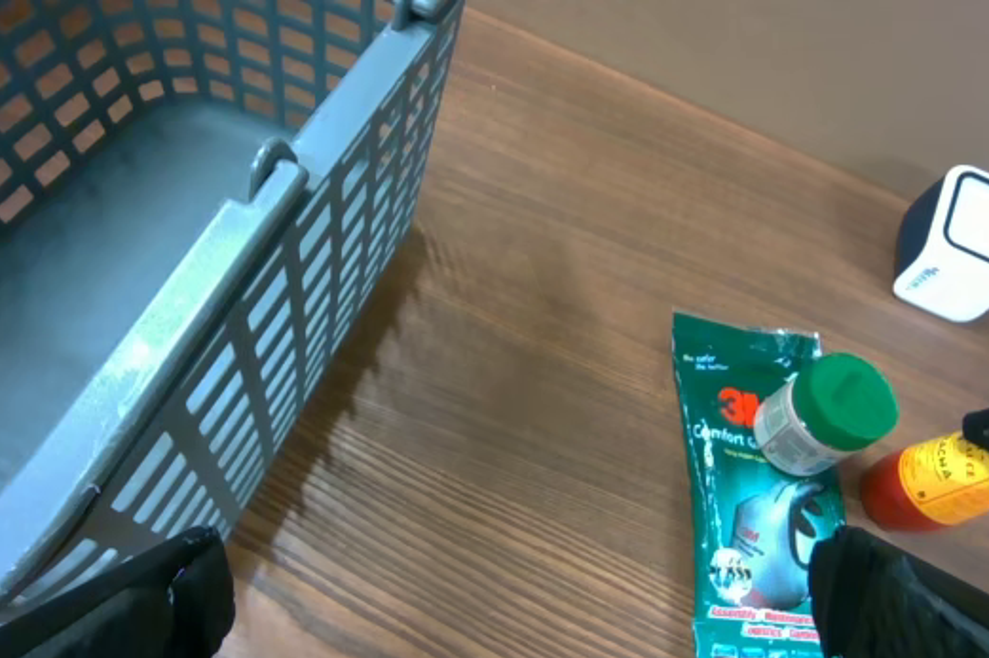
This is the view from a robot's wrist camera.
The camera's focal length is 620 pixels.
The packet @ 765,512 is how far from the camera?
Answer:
The camera is 44.8cm from the packet @ 765,512.
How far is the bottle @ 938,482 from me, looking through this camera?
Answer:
Close to 42.4cm.
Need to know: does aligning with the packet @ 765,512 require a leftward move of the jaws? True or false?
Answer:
false
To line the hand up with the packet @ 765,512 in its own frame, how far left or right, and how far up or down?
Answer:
Move 17.2cm to the right and 23.7cm down.
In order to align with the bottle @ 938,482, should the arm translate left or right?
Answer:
The bottle @ 938,482? right.
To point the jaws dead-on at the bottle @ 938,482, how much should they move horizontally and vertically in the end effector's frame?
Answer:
You'd move 28.3cm to the right and 20.2cm down.
